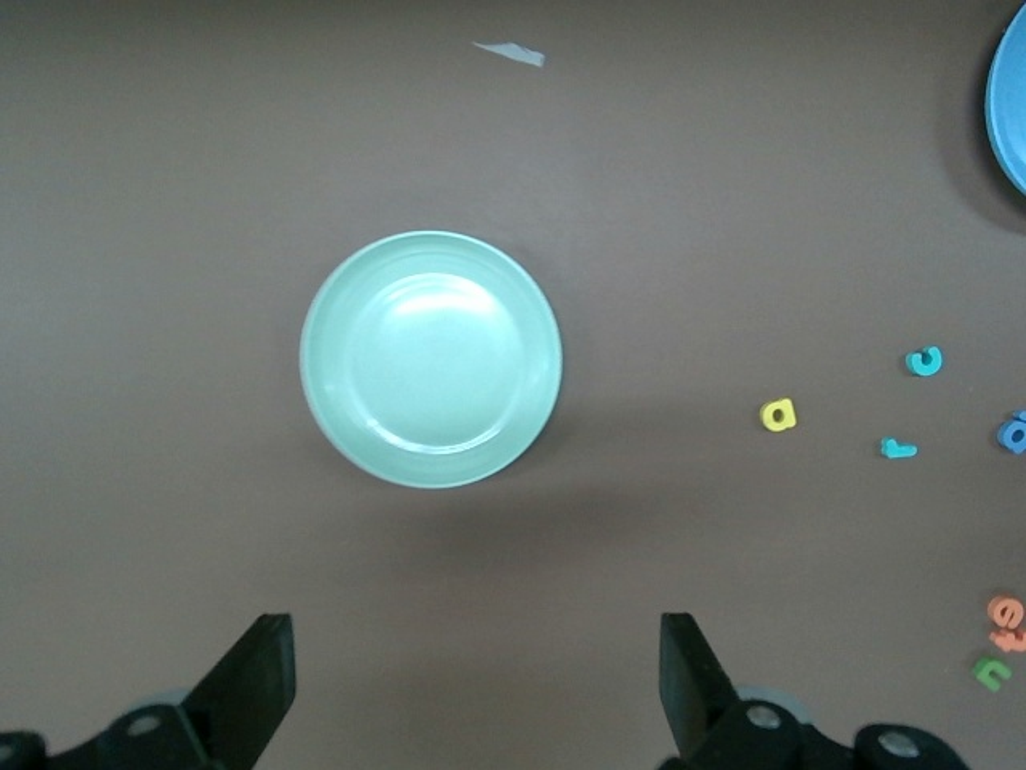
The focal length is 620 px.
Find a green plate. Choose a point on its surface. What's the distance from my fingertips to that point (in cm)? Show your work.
Where the fingertips would meet: at (479, 627), depth ≈ 16.4 cm
Green plate: at (433, 352), depth ≈ 49.4 cm
Forward = object depth − fingertip depth = 49.4 − 16.4 = 33.0 cm
Right of the fingertips ≈ -5.7 cm
Down from the fingertips ≈ -9.4 cm
Straight-line distance = √(forward² + right² + down²) = √(33.0² + (-5.7)² + (-9.4)²) = 34.8 cm
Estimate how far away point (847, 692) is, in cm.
53.6
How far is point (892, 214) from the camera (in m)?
0.492
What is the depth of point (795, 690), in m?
0.536
